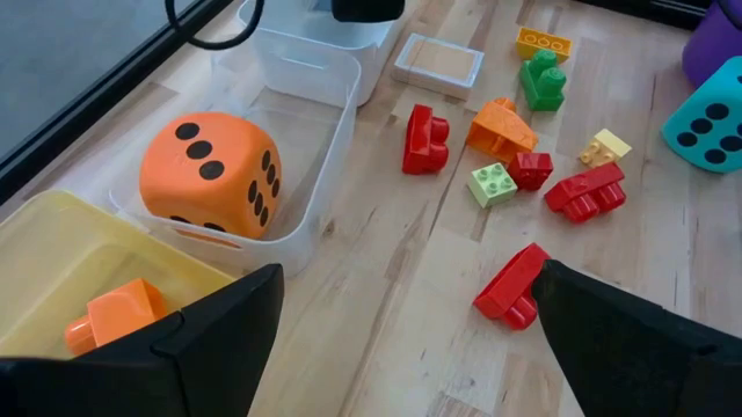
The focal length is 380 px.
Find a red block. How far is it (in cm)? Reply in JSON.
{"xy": [426, 151], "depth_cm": 34.5}
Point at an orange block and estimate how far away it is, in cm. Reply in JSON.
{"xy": [501, 137], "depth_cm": 36.1}
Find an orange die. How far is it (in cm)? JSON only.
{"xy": [210, 174], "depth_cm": 25.7}
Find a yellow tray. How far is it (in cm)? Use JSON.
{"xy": [75, 253], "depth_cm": 30.9}
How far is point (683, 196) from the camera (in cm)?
36.8
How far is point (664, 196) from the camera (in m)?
0.367
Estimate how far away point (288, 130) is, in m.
0.391
